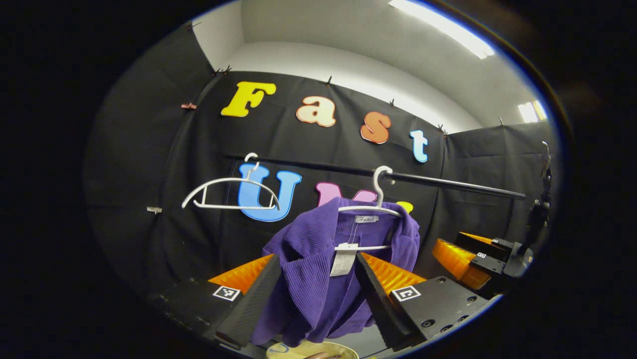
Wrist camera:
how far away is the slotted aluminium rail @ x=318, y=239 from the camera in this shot Slotted aluminium rail not visible.
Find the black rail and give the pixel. x=448, y=184
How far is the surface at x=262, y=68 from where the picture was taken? 124.6 centimeters.
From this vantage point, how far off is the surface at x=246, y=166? 74.7 centimeters.
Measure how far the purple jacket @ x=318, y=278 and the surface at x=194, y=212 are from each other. 84.6 centimeters.
